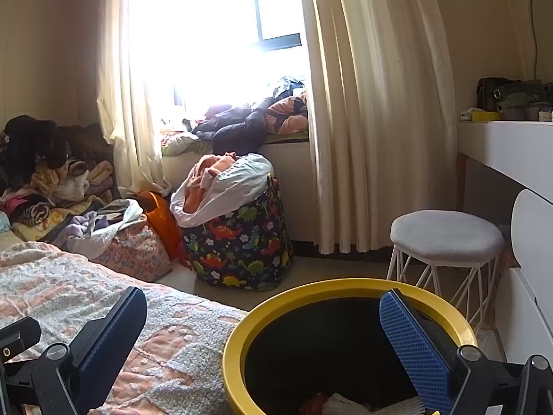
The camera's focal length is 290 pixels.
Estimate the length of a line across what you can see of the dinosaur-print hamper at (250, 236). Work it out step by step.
Physical span ≈ 49.1 cm
Edges: (187, 250), (286, 229)
Span in pixels = √((286 - 187)² + (250 - 229)²) = 101 px
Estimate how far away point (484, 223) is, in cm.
67.0
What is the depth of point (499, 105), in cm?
79.5
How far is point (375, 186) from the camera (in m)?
1.22
